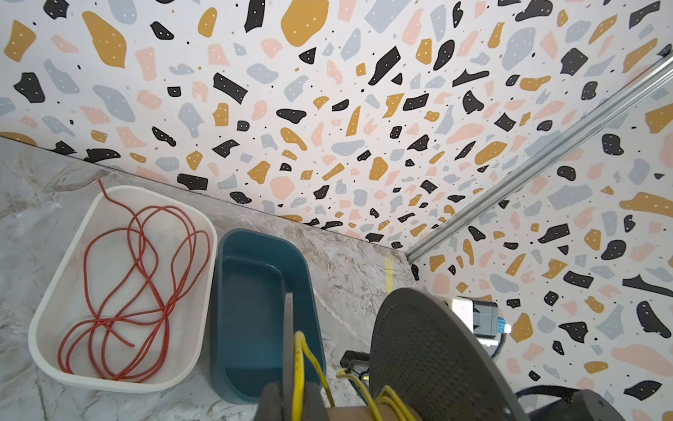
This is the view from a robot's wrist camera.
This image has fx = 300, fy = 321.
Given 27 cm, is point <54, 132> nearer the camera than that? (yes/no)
no

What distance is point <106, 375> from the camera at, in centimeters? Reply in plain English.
Point <106, 375> has a depth from the camera of 30.0 cm.

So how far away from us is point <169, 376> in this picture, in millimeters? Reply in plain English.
The distance from the camera to point <169, 376> is 326 mm.

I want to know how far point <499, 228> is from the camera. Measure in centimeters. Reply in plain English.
Point <499, 228> sits 81.9 cm from the camera.

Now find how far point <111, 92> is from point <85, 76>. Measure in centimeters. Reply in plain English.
The distance of point <85, 76> from point <111, 92> is about 3.3 cm.

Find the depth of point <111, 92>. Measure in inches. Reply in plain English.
The range from the camera to point <111, 92> is 15.8 in.

